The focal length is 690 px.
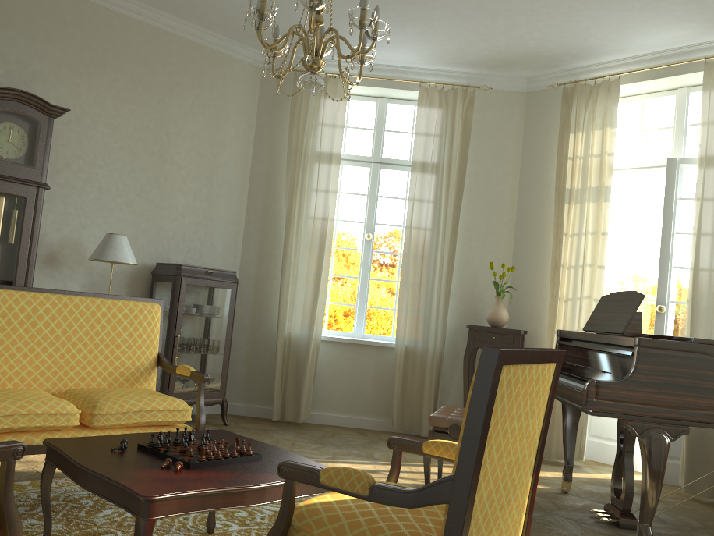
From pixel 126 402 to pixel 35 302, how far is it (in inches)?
30.2

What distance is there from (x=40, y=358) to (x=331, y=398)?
3535mm

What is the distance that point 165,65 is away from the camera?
6261mm

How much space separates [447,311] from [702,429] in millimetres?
2384

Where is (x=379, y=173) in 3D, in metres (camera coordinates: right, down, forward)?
(0.24, -0.99, 7.24)

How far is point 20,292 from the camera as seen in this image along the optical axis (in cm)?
365

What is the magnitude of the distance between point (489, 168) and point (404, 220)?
3.32ft

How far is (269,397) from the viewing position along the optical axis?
22.3ft

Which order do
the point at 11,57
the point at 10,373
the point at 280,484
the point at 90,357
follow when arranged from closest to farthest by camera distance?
the point at 280,484
the point at 10,373
the point at 90,357
the point at 11,57

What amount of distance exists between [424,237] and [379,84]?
1.63 m

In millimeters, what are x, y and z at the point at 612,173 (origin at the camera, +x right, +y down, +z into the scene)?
(2214, -818, 6044)

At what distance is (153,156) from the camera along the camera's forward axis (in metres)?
6.20

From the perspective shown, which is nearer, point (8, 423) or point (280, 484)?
point (280, 484)

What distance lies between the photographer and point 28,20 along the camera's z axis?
213 inches

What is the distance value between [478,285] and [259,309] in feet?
7.19

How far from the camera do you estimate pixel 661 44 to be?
5814 millimetres

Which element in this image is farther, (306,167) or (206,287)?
(306,167)

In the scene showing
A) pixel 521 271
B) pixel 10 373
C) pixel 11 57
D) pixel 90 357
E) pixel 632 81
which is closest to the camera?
pixel 10 373

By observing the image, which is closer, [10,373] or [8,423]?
[8,423]

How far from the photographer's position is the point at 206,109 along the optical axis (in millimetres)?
6576

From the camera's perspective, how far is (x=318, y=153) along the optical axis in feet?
22.2

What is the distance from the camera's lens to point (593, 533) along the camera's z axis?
4047 millimetres

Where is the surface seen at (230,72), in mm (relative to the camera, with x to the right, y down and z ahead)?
(-1241, -1917, 6749)
